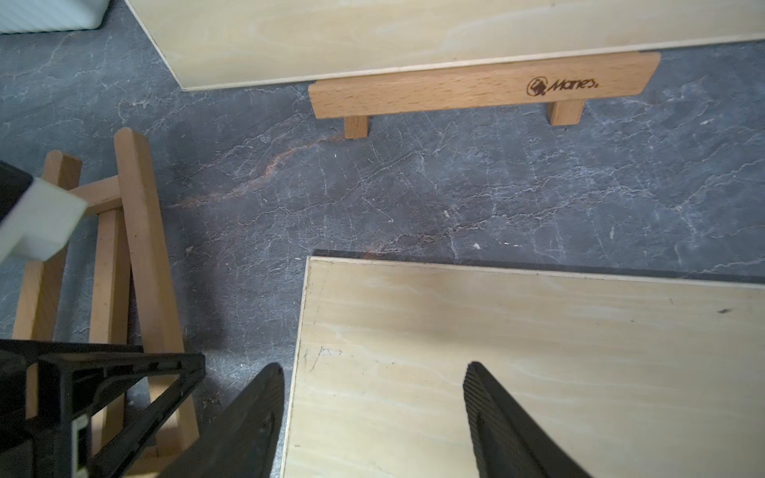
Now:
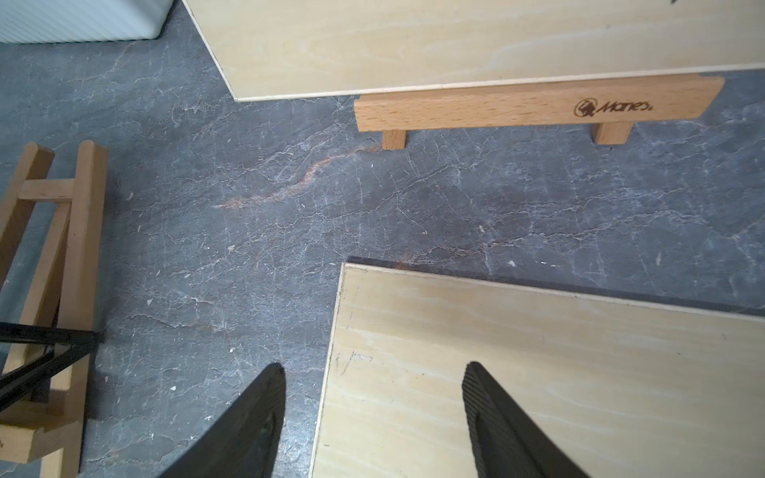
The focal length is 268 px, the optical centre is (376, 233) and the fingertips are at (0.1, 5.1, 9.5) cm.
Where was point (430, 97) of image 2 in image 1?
[386, 80]
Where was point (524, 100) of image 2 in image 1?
[478, 80]
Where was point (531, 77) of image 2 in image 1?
[484, 58]
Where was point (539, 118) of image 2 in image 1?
[494, 99]
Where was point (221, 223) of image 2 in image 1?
[177, 223]
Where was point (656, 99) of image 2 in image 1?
[601, 76]
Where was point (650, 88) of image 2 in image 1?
[595, 65]
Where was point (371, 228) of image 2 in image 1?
[336, 219]
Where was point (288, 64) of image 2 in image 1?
[236, 48]
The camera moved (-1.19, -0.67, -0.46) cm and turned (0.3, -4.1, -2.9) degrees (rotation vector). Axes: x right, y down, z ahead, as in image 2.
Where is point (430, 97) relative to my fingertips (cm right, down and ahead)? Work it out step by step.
Same point in image 1: (386, 80)
Lens distortion: small
Corrected for the turn = (386, 80) rotated by (-0.3, 4.1, 2.9) degrees = (413, 82)
Parallax in x = 413 - 430 = -17 px
Pixels from centre = 413 - 376 = 37 px
Depth = (focal length * move right - pixels from centre * move ahead) / parallax = (268 * (-1.19) - 37 * (-0.46)) / (-17) = (-318.92 - (-17.02)) / (-17) = -301.9 / (-17) = 17.8 cm
Right of the camera: about 3.6 cm
Down from the camera: about -8.4 cm
Offset = (right, down, depth) - fingertips = (3.6, -8.4, 17.8) - (0.1, 5.1, 9.5) = (3.5, -13.5, 8.3) cm
Between the fingers? no
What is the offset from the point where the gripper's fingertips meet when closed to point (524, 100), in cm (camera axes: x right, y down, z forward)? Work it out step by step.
Same point in image 1: (478, 80)
Lens distortion: small, but non-square pixels can throw off triangulation
Depth by eye: about 16.3 cm
Right of the camera: about 9.0 cm
Down from the camera: about -7.5 cm
Offset = (right, down, depth) - fingertips = (9.0, -7.5, 16.3) - (0.1, 5.1, 9.5) = (8.9, -12.6, 6.8) cm
Between the fingers? no
